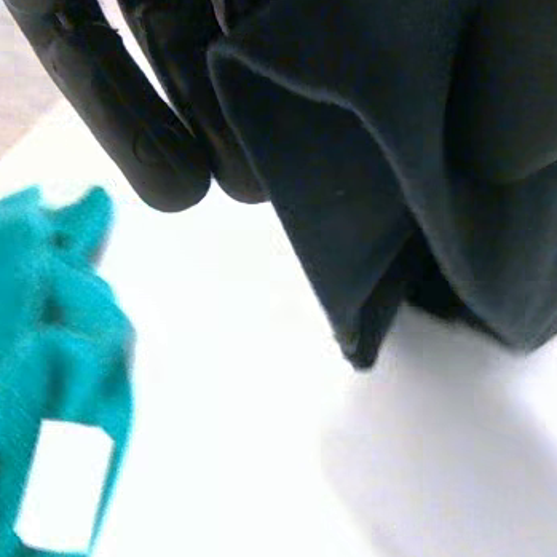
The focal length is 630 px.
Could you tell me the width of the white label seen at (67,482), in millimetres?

31 mm.

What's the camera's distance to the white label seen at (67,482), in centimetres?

26.6 cm.

